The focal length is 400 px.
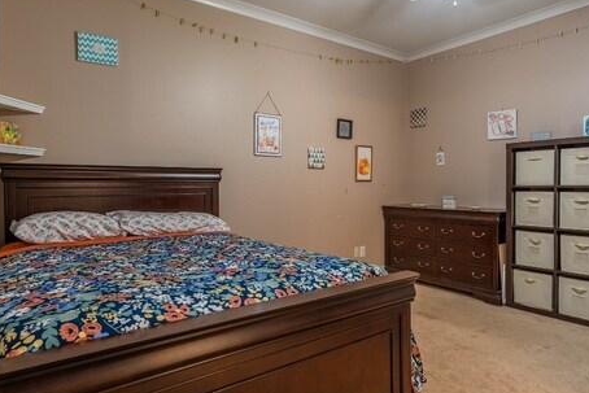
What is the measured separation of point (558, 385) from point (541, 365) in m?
0.26

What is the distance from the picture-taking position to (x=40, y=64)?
288 cm

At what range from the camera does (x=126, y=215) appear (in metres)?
2.86

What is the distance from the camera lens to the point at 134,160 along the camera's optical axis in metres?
3.23

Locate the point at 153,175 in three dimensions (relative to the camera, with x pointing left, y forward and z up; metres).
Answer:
(1.12, 3.22, 0.16)

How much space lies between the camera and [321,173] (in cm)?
430

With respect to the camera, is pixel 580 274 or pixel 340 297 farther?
pixel 580 274

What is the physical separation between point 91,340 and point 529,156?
3.59 meters

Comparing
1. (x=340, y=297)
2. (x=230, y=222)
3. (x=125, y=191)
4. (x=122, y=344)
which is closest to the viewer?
(x=122, y=344)

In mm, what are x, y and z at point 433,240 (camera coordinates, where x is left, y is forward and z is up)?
(-1492, 4193, -472)

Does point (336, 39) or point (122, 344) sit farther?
point (336, 39)

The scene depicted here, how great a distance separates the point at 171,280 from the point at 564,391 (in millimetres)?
2137

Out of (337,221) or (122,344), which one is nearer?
(122,344)

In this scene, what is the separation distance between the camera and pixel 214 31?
3606 mm

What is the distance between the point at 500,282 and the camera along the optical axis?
3625mm

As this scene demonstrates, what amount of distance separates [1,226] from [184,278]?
2021 millimetres

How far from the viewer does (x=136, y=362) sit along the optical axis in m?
1.03

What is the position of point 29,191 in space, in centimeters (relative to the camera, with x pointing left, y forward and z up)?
(183, 280, 3)

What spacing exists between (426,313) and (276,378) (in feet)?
8.02

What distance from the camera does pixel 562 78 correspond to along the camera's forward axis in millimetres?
3559

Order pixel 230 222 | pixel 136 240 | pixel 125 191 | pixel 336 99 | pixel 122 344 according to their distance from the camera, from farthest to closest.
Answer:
pixel 336 99
pixel 230 222
pixel 125 191
pixel 136 240
pixel 122 344

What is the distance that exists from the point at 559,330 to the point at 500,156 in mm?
1798

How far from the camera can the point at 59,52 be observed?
9.67ft
